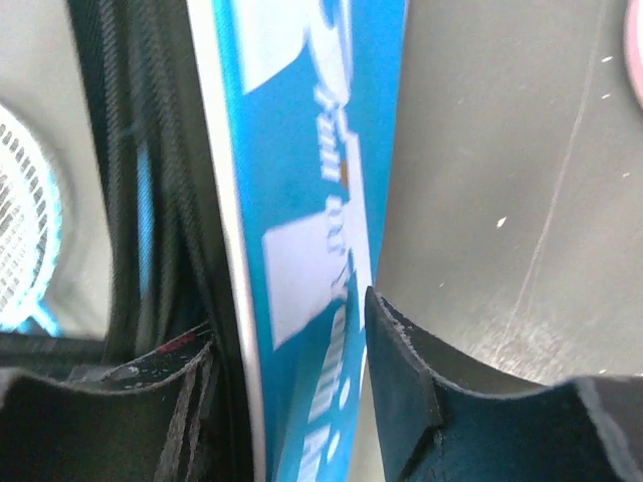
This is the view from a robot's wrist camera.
Q1. Does point (x=25, y=106) or point (x=642, y=227) sit farther from the camera?
A1. point (x=25, y=106)

Q2. Does point (x=610, y=220) or point (x=251, y=466) sit farther from the camera?
A2. point (x=610, y=220)

Q3. Does point (x=549, y=352) or point (x=158, y=380) sit farther from the camera?
A3. point (x=549, y=352)

Q4. Distance, point (x=642, y=227) to point (x=158, y=380)? (in millimeters) Leave out the unit.
A4. 255

Q5. How far is point (x=516, y=364) from me, looking through this camera? (in millimeters) Leave out the unit.
A5. 234

